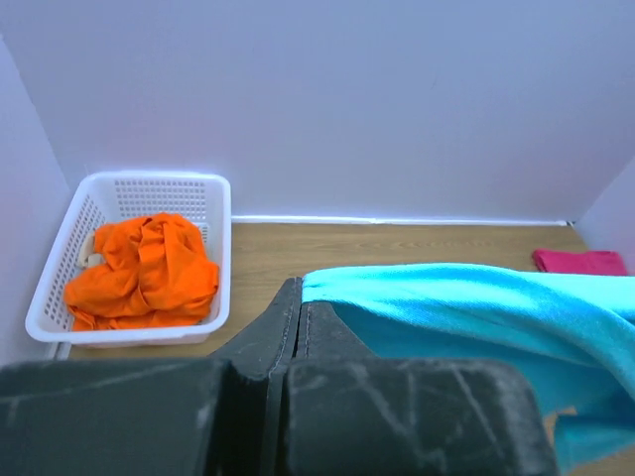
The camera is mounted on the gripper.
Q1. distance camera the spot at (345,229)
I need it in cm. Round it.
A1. 86

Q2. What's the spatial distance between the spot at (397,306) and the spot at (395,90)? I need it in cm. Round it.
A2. 63

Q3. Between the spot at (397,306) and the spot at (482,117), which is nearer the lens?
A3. spot at (397,306)

